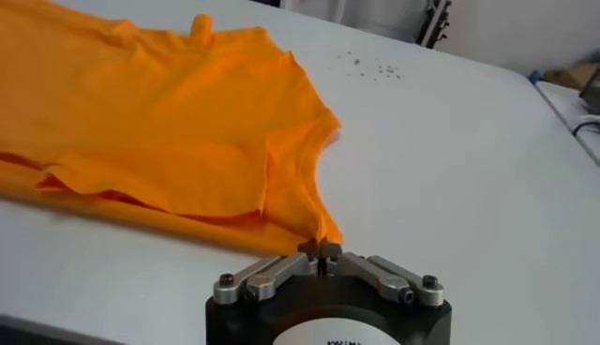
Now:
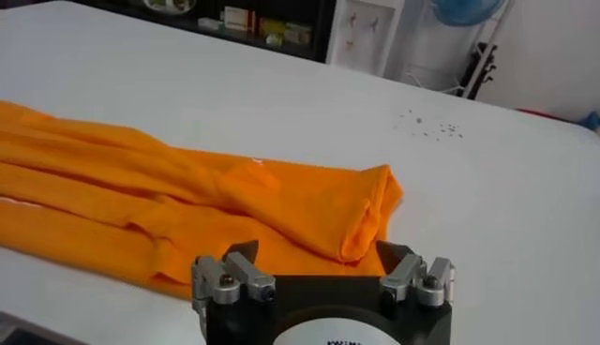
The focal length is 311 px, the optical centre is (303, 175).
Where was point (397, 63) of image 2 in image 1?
[353, 18]
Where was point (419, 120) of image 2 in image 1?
[357, 61]
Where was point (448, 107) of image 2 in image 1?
[390, 50]
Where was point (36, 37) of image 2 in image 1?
out of view
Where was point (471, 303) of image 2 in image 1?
[387, 233]
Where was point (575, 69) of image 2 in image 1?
[522, 28]
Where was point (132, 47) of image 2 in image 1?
out of view
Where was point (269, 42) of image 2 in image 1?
out of view
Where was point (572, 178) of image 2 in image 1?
[502, 117]
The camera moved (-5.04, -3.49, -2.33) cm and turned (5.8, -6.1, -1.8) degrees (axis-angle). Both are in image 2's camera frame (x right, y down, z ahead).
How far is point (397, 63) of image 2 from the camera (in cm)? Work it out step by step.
In image 1: (353, 18)
Lens distortion: small
Without the rotation = (353, 18) rotated by (-5.8, 6.1, 1.8) degrees = (389, 55)
Shift in x = 389 - 397 = -8 px, too small to triangulate
Estimated depth: about 178.8 cm
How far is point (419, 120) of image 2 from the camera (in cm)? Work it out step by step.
In image 1: (357, 61)
Lens distortion: small
Without the rotation = (357, 61) rotated by (-5.8, 6.1, 1.8) degrees = (393, 95)
Shift in x = 393 - 419 = -26 px
Pixels from centre = 393 - 303 = 90 px
Depth = (focal length * move right - pixels from centre * move ahead) / shift = (311 * (-5.04) - 90 * (-2.33)) / (-26) = (-1567.44 - (-209.7)) / (-26) = -1357.74 / (-26) = 52.2 cm
